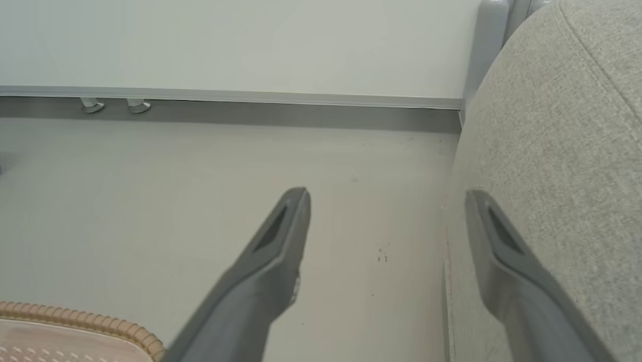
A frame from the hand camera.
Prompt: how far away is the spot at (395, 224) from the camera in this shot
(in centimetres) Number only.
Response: 50.8

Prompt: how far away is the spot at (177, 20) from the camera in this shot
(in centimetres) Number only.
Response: 56.6

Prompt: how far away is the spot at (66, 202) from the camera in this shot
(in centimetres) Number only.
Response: 59.8

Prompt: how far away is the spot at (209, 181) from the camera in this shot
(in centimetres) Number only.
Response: 60.1

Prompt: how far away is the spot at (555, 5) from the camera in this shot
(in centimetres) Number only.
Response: 23.1

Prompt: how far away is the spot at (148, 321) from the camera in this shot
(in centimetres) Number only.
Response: 45.1

